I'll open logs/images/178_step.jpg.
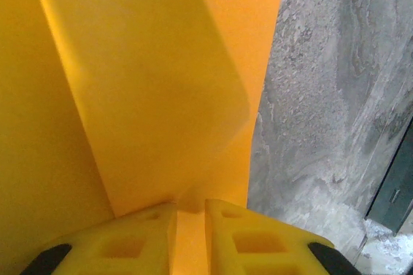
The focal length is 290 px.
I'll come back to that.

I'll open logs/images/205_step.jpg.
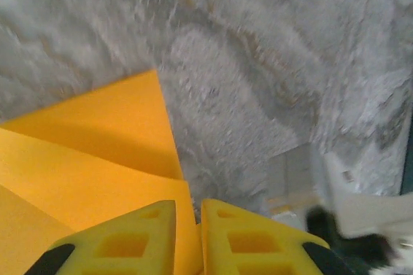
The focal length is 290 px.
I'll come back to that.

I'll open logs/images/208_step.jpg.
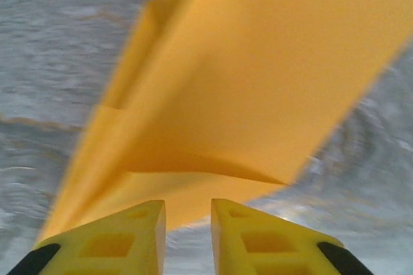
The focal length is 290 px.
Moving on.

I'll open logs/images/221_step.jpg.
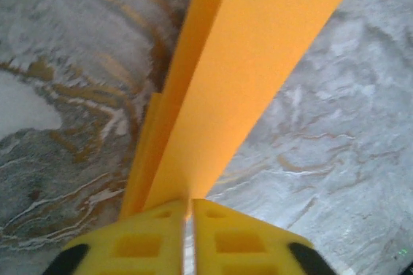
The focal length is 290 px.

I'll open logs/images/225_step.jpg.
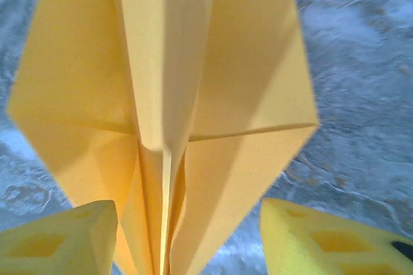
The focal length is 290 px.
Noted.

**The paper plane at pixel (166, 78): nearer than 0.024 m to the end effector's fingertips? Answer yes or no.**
No.

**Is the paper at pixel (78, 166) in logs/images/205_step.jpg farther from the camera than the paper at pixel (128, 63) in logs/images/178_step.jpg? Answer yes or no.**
Yes.

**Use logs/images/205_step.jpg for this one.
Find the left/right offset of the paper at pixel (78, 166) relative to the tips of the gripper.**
Left: 0.048 m.

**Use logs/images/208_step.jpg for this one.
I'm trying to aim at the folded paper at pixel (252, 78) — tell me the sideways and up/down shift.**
Right: 0.030 m, up: 0.027 m.

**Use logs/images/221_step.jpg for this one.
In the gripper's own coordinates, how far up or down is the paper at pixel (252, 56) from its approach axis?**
Up: 0.049 m.

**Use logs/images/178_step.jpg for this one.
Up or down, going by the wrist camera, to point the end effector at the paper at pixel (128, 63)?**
Up.

